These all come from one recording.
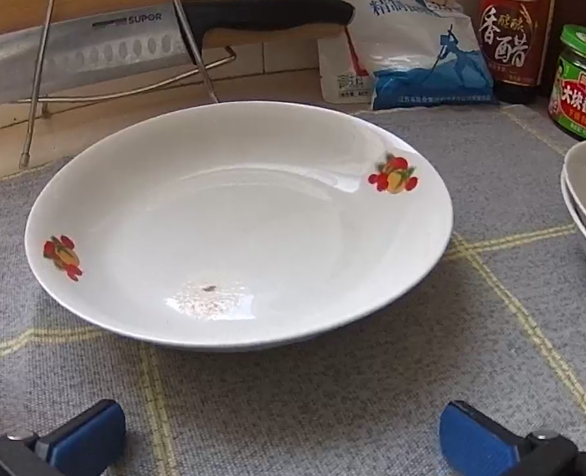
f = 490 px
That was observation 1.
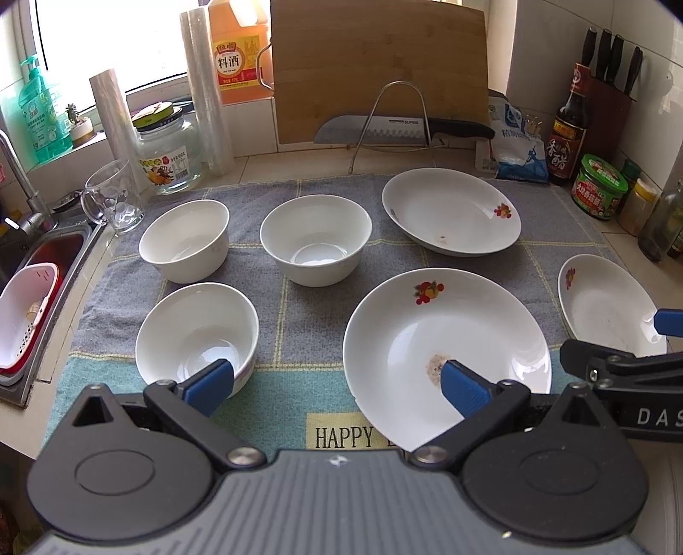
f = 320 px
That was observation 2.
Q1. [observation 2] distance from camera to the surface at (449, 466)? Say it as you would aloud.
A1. Six centimetres

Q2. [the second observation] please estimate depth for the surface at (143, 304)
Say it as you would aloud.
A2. Thirty-two centimetres

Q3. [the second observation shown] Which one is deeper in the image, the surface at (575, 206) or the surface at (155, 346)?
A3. The surface at (575, 206)

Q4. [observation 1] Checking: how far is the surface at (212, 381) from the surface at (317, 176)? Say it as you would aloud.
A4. Thirteen centimetres

